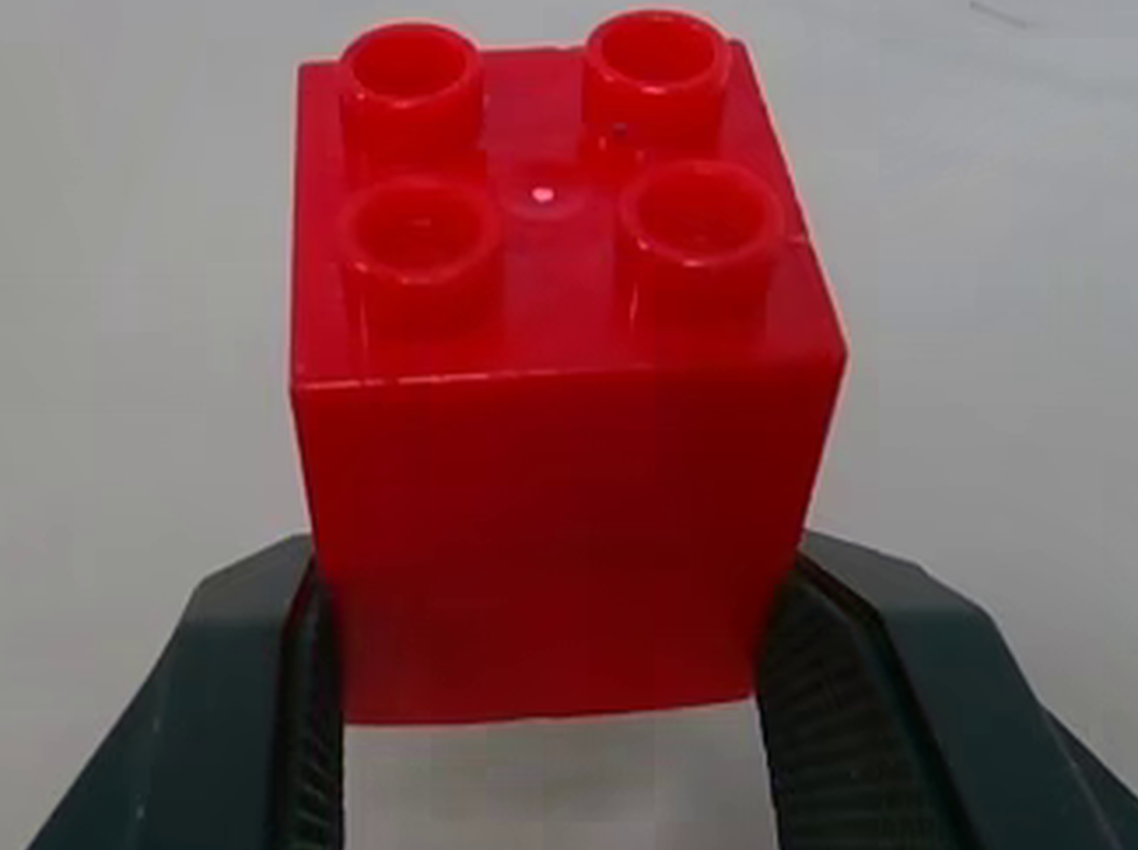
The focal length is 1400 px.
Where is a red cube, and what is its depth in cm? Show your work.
Pixel: (551, 379)
Edges: (291, 382), (847, 351)
Size in the image = √((847 - 291)² + (382 - 351)²) = 557 px
Actual size ≈ 3.0 cm
Distance = focal length × actual size / size in the image = 1400 × 3.0 / 557 = 7.5 cm
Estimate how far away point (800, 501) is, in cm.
8.3
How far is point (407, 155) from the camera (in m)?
0.086
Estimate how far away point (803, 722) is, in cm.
8.4
